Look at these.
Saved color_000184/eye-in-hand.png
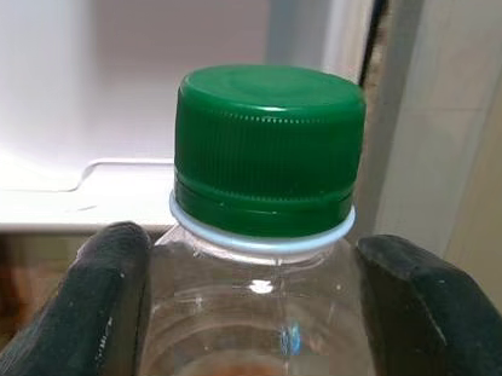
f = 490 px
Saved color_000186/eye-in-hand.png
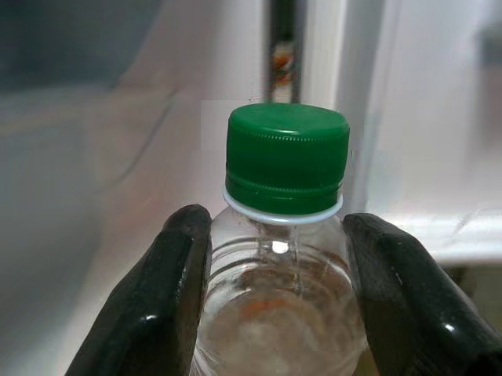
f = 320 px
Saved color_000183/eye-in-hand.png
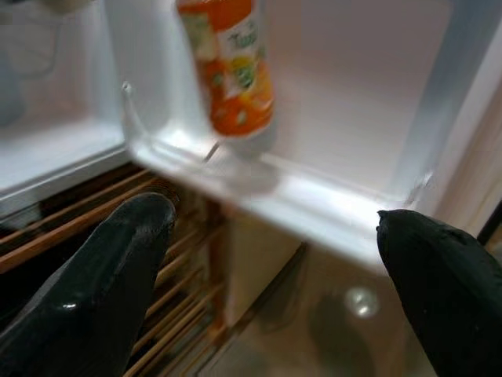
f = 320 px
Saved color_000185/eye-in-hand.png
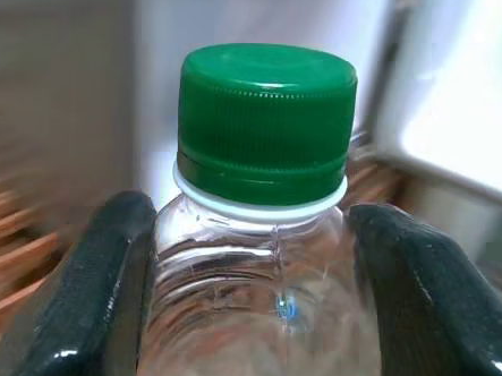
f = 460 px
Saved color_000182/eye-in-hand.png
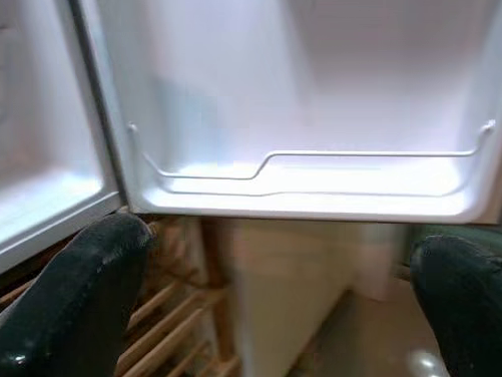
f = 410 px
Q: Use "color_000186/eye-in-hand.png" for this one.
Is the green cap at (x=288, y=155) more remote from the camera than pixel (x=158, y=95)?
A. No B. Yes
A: A.
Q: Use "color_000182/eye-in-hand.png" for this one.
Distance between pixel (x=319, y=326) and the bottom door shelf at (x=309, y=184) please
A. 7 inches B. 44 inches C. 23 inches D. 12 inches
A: C.
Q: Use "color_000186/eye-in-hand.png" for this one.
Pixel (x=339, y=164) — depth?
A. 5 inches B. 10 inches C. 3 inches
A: C.
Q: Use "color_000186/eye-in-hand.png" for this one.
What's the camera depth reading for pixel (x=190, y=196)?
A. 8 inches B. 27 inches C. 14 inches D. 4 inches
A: C.
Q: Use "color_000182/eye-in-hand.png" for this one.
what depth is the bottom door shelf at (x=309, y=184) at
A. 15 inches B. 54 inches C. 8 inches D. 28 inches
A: A.
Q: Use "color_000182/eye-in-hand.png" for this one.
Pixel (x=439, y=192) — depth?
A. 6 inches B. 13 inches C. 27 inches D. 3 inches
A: B.
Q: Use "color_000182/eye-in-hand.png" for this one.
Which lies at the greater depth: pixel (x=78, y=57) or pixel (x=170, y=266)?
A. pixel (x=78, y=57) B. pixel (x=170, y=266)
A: B.
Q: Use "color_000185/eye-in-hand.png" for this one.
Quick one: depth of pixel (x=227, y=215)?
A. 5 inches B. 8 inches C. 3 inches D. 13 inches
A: C.
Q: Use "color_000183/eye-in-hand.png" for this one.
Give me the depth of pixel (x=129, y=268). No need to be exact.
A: 3 inches
